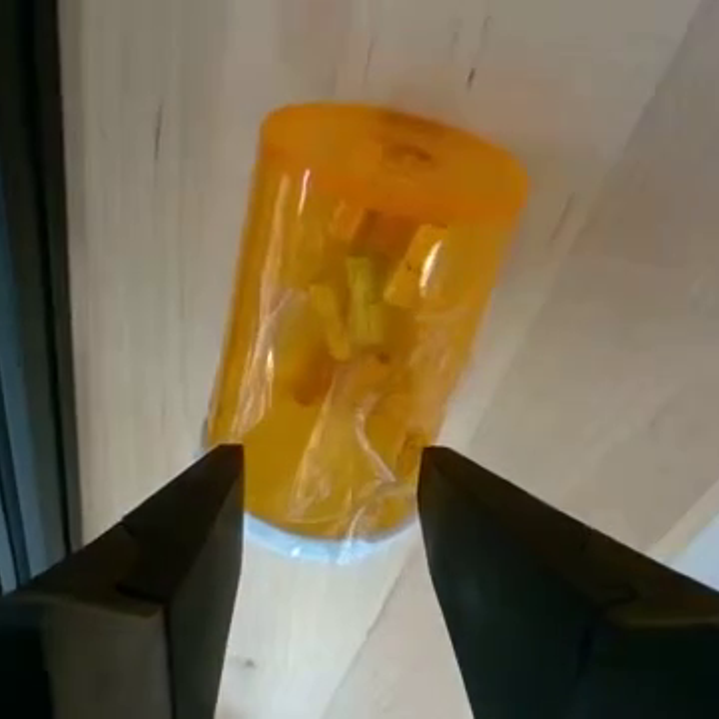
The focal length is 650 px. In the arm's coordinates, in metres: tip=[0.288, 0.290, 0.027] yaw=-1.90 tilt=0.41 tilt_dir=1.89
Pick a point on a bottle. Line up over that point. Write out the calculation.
Bottle: pixel (362, 318)
Spot straight below the gripper: (345, 455)
Error right in the picture ≈ -0.001 m
Error up in the picture ≈ 0.024 m
Picture right, in the arm's axes = (cos(yaw), sin(yaw)) = (cos(-1.90), sin(-1.90)) = (-0.323, -0.946)
Picture up, in the arm's axes = (-sin(yaw), cos(yaw)) = (0.946, -0.323)
Move = error right × picture right + error up × picture up = -0.001 × (-0.323, -0.946) + 0.024 × (0.946, -0.323) = (0.023, -0.007) m
New position = tip + move = (0.288, 0.290) + (0.023, -0.007) = (0.311, 0.283) m
Distance to move = √(0.023² + (-0.007)²) = 0.024 m
Already lined up (within 0.02 m)? 0.024 ≥ 0.02, so no
